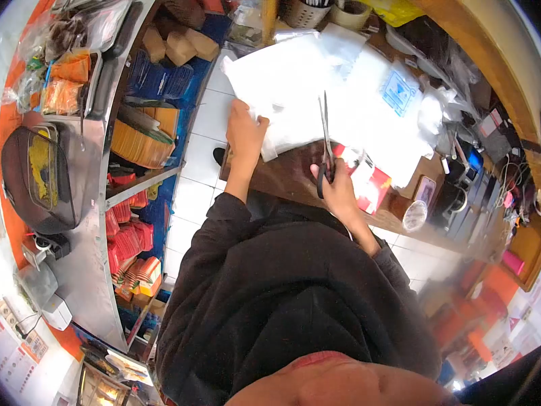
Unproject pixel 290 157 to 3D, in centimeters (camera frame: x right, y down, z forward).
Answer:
(5.1, -11.1, 50.4)

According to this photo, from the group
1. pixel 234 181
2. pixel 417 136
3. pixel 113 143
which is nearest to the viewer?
pixel 234 181

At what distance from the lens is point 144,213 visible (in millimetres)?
1232

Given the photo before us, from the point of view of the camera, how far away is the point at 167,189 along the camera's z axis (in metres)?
1.210

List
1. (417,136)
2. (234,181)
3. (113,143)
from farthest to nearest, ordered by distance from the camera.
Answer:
(113,143) → (417,136) → (234,181)

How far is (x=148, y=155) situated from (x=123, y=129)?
210 millimetres

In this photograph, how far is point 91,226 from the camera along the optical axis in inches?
19.77

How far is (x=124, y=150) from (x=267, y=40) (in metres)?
0.956

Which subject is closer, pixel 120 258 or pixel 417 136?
pixel 417 136

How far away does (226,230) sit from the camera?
1.187 ft

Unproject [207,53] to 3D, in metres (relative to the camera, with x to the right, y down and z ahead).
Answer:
(-0.324, -0.788, 0.851)

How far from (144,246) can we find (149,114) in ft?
2.855

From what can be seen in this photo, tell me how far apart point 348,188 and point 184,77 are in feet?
3.473

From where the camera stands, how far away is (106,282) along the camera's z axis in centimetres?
58.3

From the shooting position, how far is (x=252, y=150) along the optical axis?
0.402m

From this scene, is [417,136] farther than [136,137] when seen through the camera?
No

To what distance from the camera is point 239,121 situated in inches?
15.59

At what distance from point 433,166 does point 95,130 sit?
1053 millimetres

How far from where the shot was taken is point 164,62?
80.5 centimetres

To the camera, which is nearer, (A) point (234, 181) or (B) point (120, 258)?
(A) point (234, 181)

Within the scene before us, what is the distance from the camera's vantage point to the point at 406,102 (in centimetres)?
42.7

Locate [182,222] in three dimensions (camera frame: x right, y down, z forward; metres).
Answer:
(-0.625, 0.145, 1.397)

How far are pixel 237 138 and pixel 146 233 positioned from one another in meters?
1.184
